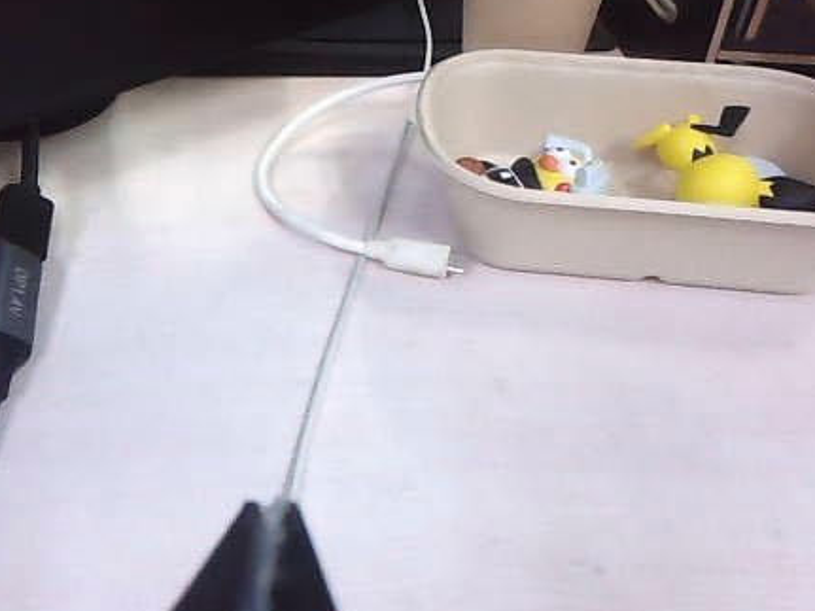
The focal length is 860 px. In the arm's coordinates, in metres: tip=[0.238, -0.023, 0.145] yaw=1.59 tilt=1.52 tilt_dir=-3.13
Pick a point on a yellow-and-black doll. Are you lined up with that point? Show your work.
Yellow-and-black doll: pixel (721, 173)
Where the gripper would land, going straight down: below the image
Error right in the image ≈ 0.157 m
Error up in the image ≈ 0.237 m
Image right, in the arm's axes = (cos(yaw), sin(yaw)) = (cos(1.59), sin(1.59)) = (-0.019, 1.000)
Image up, in the arm's axes = (-sin(yaw), cos(yaw)) = (-1.000, -0.019)
Move = error right · image right + error up · image up = 0.157 · (-0.019, 1.000) + 0.237 · (-1.000, -0.019) = (-0.240, 0.152) m
New position = tip + move = (0.238, -0.023) + (-0.240, 0.152) = (-0.002, 0.129) m
Length of the move = √((-0.240)² + 0.152²) = 0.284 m
Lined up (within 0.02 m)? 0.284 ≥ 0.02, so no
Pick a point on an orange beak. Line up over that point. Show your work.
Orange beak: pixel (553, 161)
Where the gripper would land, going straight down: below the image
Error right in the image ≈ 0.090 m
Error up in the image ≈ 0.237 m
Image right, in the arm's axes = (cos(yaw), sin(yaw)) = (cos(1.59), sin(1.59)) = (-0.019, 1.000)
Image up, in the arm's axes = (-sin(yaw), cos(yaw)) = (-1.000, -0.019)
Move = error right · image right + error up · image up = 0.090 · (-0.019, 1.000) + 0.237 · (-1.000, -0.019) = (-0.239, 0.085) m
New position = tip + move = (0.238, -0.023) + (-0.239, 0.085) = (-0.001, 0.062) m
Length of the move = √((-0.239)² + 0.085²) = 0.254 m
Lined up already (within 0.02 m)? 0.254 ≥ 0.02, so no
